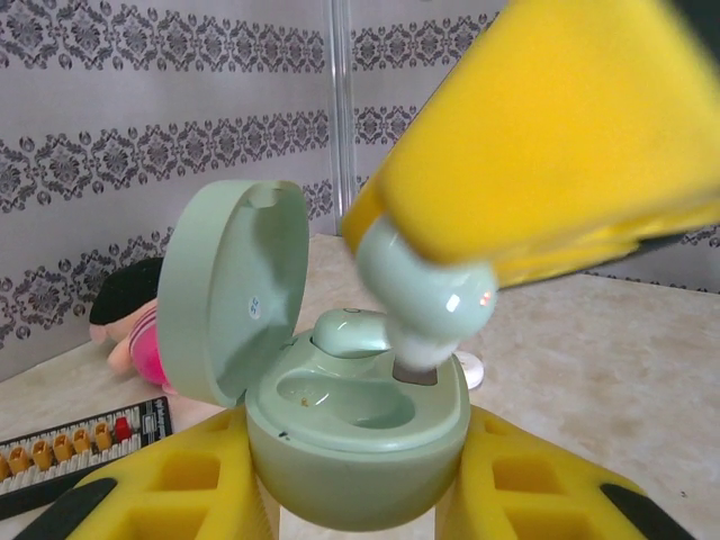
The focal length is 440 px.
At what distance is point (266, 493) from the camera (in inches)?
2.87

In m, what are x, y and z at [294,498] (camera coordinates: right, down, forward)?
(-0.009, 0.034, 0.067)

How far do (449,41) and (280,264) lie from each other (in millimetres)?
749

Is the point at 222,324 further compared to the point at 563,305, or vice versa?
the point at 563,305

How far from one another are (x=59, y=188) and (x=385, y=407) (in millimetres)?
533

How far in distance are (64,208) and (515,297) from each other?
55.8 cm

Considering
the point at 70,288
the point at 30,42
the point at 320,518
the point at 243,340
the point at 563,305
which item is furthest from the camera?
the point at 563,305

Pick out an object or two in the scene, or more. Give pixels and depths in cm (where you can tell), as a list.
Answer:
- mint earbud (433, 316): 6.0 cm
- open mint charging case (339, 411)
- lid (231, 293): 8.7 cm

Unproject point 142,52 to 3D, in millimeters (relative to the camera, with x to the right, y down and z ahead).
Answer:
(-256, -270, 533)

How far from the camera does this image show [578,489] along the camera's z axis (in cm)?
6.0

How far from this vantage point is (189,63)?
0.591 m

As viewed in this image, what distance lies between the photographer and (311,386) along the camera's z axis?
80 mm

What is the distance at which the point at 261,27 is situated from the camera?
2.242 ft

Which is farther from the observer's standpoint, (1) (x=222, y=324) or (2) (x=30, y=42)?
(2) (x=30, y=42)

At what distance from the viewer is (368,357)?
0.301 feet

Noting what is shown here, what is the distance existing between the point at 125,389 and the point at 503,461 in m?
0.452

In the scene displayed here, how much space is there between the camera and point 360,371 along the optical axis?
84 mm

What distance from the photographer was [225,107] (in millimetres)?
653
